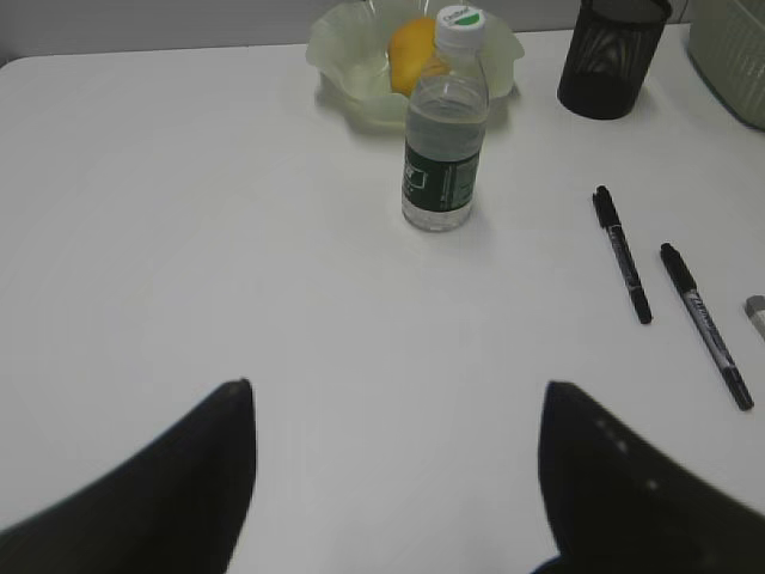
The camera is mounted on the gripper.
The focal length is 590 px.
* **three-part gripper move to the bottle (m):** right: 0.040, up: 0.029, forward: 0.317
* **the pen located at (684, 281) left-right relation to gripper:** right
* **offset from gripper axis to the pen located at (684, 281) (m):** right: 0.225, down: 0.097
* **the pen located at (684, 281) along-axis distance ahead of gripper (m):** 0.320
